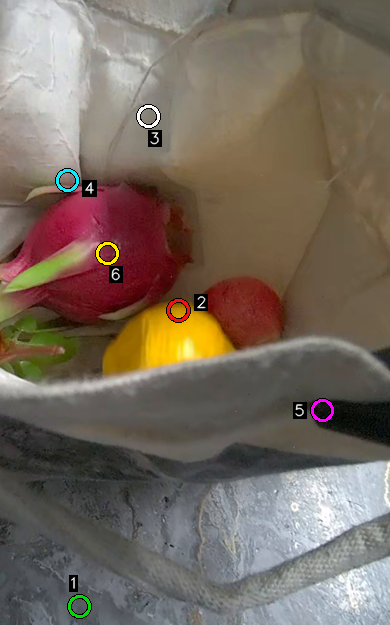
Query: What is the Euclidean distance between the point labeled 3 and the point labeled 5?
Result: 9.4 inches
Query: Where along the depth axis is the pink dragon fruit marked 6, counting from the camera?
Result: 10.3 inches
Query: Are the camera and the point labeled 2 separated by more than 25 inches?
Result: no
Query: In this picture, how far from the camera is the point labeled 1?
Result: 8.8 inches
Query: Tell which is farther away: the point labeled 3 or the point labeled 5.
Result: the point labeled 3
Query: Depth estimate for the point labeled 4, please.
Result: 11.3 inches
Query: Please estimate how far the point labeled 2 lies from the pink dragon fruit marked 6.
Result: 2.1 inches
